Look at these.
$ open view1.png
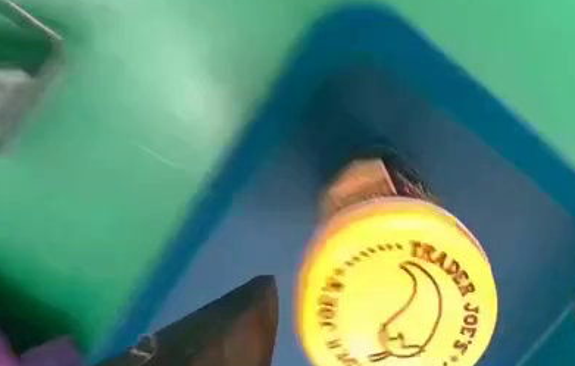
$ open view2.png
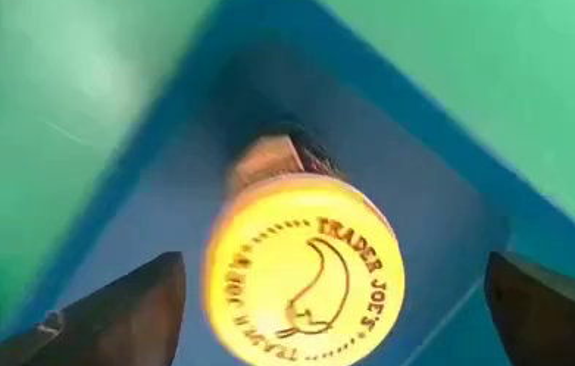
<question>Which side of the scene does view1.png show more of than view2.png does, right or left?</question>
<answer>left</answer>
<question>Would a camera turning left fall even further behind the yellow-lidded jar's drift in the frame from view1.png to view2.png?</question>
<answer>no</answer>
